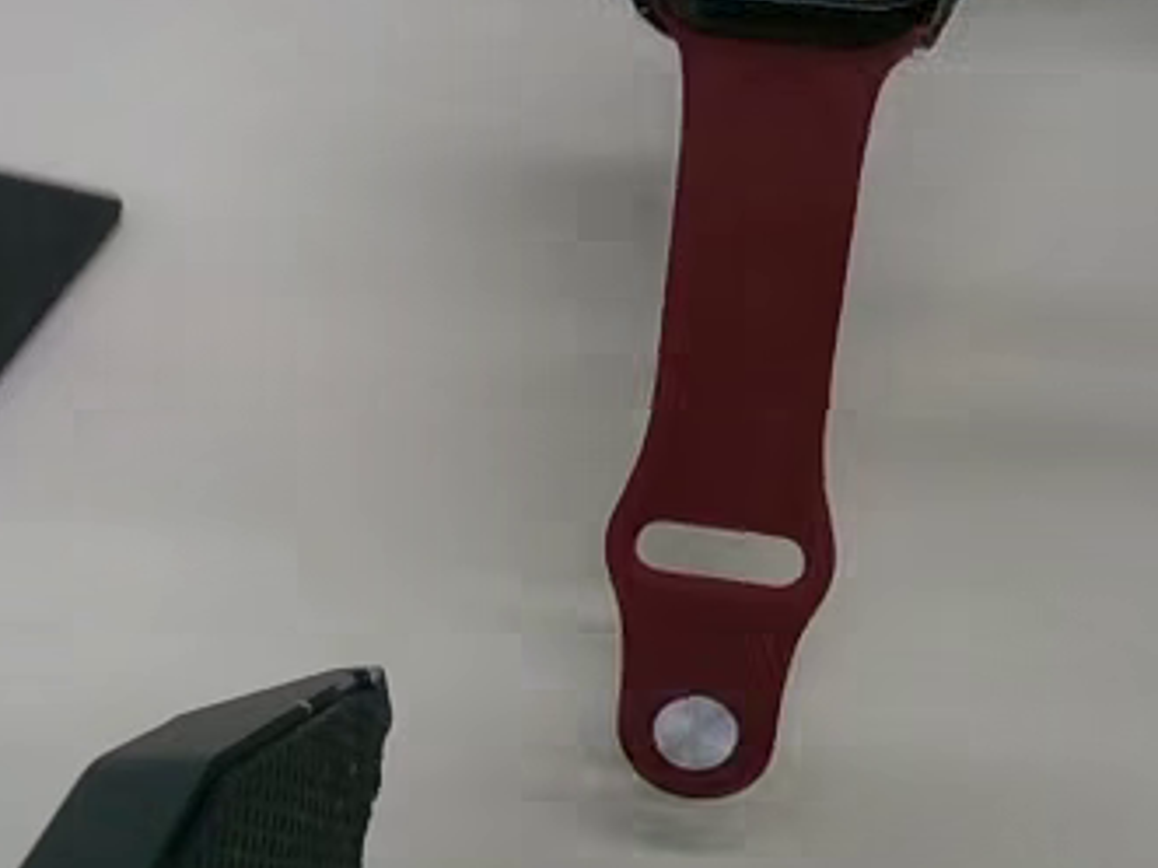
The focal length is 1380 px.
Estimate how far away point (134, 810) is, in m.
0.071
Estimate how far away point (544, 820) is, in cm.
18.1
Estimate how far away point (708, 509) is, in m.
0.161
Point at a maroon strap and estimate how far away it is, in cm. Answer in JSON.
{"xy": [771, 113], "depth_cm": 14.9}
